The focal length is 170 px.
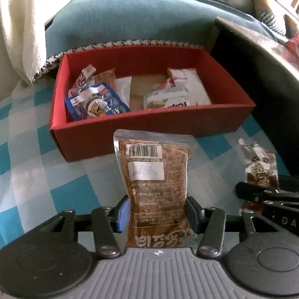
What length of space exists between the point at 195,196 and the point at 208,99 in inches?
6.62

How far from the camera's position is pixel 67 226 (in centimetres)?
7.2

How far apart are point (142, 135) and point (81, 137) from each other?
0.223 feet

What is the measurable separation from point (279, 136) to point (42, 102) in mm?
446

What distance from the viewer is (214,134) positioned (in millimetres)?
266

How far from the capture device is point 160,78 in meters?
0.327

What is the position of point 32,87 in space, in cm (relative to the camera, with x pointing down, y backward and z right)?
(-13.0, -27.3, -23.9)

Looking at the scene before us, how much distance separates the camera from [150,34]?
276 millimetres

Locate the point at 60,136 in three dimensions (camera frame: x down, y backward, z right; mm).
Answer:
(-14, -165, -95)

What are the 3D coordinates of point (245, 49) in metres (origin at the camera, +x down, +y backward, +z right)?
(-0.204, -0.260, 0.187)

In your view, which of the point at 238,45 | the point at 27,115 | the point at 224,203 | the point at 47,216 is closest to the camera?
the point at 47,216

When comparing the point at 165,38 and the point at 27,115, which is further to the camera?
the point at 165,38

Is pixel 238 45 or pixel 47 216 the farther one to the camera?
pixel 238 45

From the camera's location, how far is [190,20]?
0.924ft

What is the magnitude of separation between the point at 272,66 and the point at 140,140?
10.55 inches

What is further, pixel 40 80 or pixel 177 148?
pixel 40 80

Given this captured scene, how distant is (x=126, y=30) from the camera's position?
253 millimetres

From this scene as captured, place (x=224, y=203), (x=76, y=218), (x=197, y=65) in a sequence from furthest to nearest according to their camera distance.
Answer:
(x=197, y=65) > (x=224, y=203) > (x=76, y=218)

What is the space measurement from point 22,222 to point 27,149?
4.13 inches

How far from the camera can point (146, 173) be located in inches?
5.89

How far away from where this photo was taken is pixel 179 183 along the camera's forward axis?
0.491 ft

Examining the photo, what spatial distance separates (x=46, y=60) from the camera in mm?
227

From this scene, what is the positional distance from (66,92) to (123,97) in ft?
0.310
